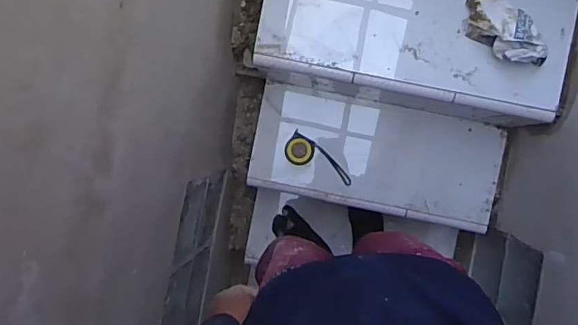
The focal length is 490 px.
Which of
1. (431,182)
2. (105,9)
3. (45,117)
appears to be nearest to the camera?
(45,117)

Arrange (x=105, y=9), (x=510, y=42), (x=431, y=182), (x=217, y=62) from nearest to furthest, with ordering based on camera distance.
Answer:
(x=105, y=9)
(x=510, y=42)
(x=217, y=62)
(x=431, y=182)

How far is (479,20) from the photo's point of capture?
2.864 feet

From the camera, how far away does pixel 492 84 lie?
2.971 ft

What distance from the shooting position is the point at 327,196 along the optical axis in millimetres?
1195

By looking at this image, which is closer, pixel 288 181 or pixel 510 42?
pixel 510 42

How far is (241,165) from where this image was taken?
1.331 metres

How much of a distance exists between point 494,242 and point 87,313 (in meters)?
0.883

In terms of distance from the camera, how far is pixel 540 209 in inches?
36.65

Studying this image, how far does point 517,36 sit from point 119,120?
68.1cm

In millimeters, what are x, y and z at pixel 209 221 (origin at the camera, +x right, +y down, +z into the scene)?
(-197, 147, 1238)

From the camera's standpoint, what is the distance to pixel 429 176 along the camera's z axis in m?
1.150

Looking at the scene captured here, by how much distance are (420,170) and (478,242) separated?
25.2cm

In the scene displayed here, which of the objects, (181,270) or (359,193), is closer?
(181,270)

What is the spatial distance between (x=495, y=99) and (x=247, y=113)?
61.7cm

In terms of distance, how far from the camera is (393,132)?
1151 mm

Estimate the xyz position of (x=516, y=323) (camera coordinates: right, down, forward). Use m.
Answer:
(0.449, 0.318, 0.947)

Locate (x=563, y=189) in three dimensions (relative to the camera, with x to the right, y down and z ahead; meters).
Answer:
(0.494, 0.049, 0.855)

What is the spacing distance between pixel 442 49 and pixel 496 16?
110mm

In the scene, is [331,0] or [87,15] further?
[331,0]

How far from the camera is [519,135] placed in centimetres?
107.0

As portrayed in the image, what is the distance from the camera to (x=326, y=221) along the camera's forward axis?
1.403 meters

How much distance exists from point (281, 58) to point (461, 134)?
481 millimetres
